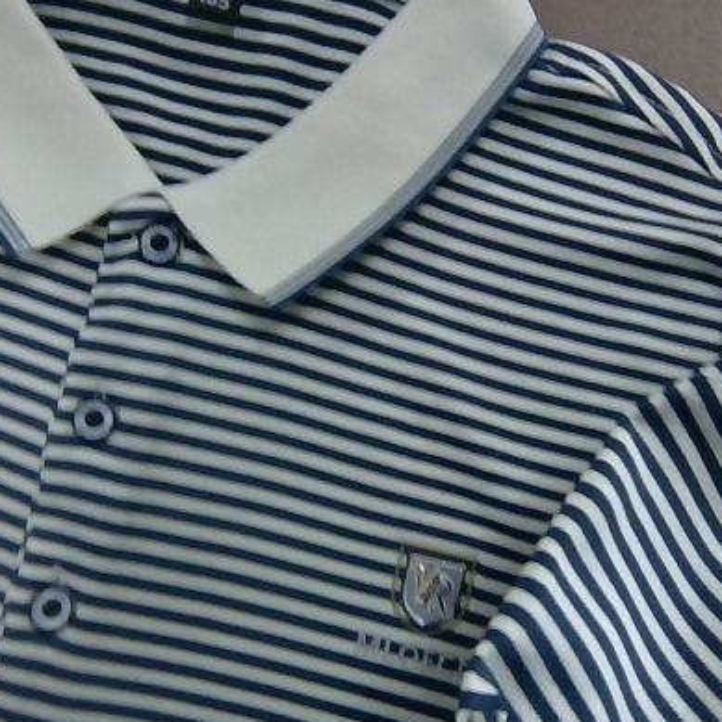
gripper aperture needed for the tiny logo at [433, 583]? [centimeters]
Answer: About 2.0 cm.
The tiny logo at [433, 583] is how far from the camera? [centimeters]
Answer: 22.5 cm from the camera.
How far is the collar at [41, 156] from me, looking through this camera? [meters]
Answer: About 0.236 m.
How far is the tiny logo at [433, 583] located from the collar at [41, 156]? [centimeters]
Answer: About 15.7 cm, straight-line.
